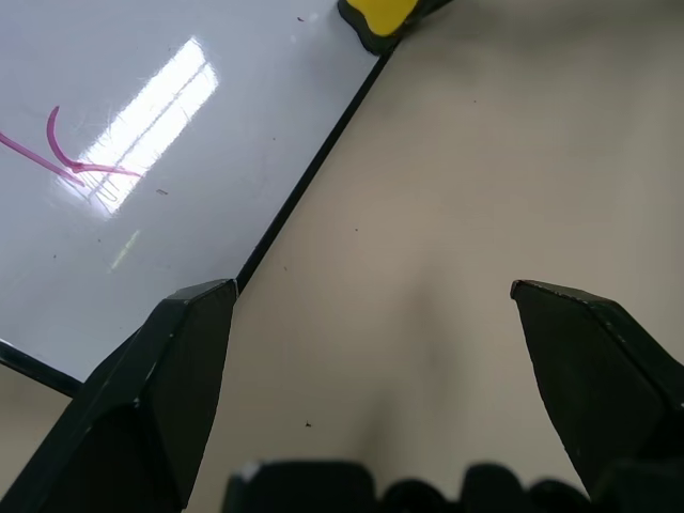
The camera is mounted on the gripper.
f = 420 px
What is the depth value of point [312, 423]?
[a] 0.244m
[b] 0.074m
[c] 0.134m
[c] 0.134m

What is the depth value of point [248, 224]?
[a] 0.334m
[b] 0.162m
[b] 0.162m

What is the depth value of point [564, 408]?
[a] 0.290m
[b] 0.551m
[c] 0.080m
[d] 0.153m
[c] 0.080m

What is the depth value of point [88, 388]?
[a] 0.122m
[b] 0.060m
[b] 0.060m

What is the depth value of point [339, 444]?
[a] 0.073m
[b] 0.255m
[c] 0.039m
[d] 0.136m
[d] 0.136m

